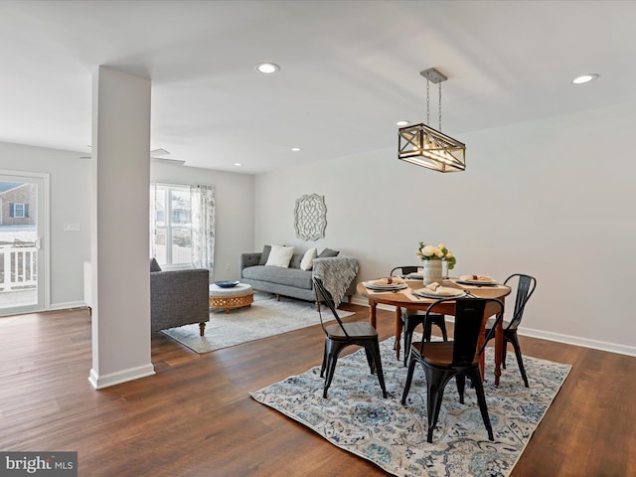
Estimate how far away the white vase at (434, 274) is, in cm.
295.9
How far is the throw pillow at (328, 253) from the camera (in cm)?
603.1
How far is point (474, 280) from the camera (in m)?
3.027
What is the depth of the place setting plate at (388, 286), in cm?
273.3
